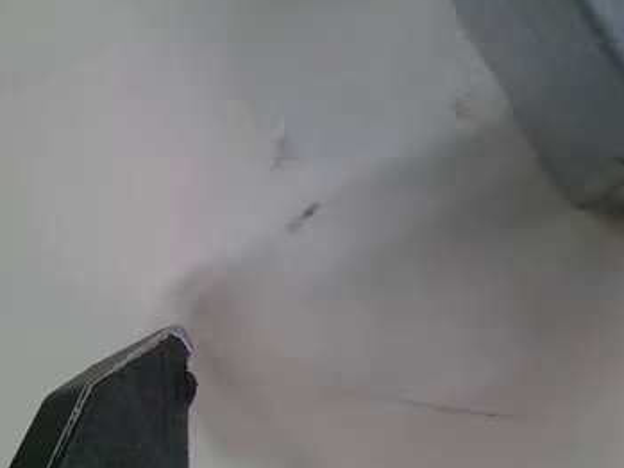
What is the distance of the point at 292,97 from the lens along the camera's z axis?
0.11 metres

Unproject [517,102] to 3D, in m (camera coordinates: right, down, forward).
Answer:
(0.031, -0.020, 0.103)

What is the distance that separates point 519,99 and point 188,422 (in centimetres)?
6.9

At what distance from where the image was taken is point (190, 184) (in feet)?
0.36

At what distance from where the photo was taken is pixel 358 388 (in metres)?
0.10

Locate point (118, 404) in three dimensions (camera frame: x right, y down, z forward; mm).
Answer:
(-23, 20, 84)

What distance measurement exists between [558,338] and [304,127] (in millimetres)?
49

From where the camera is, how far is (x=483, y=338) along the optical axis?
100 millimetres

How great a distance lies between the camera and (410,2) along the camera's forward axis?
10.7 centimetres

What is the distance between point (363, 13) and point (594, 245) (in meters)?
0.05

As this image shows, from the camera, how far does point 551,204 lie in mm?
101

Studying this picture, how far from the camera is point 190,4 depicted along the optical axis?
0.365ft

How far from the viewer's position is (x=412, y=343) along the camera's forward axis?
101 millimetres

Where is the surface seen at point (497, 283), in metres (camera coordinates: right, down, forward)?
(0.027, 0.007, 0.100)

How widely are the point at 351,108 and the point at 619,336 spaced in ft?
0.17

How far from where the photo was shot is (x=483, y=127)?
10.3 cm

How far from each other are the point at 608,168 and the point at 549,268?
17 millimetres
